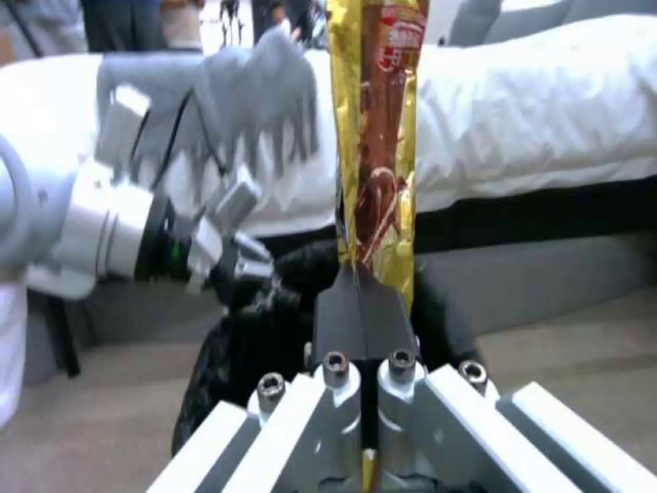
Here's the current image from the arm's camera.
Input: What's the range from the camera to the point at <510, 312>? (Unit: millimeters)
Output: About 891 millimeters from the camera.
Input: What's the range from the camera to the point at <40, 443>? (Unit: millimeters)
Output: About 642 millimeters from the camera.
Input: What's the range from the camera to the point at <140, 371>? (Unit: millimeters)
Output: About 803 millimeters from the camera.
Input: What's the range from the camera to the point at <207, 308>? (Unit: millimeters)
Output: About 883 millimeters from the camera.
Input: What's the range from the camera to the point at <276, 59>? (Unit: millimeters)
Output: About 635 millimeters from the camera.
Input: What's the range from the camera to the point at <44, 221>? (Unit: millimeters)
Output: About 273 millimeters from the camera.
Input: From the camera, how far is the point at <632, 180>? (Unit: millimeters)
Output: Its depth is about 839 millimeters.
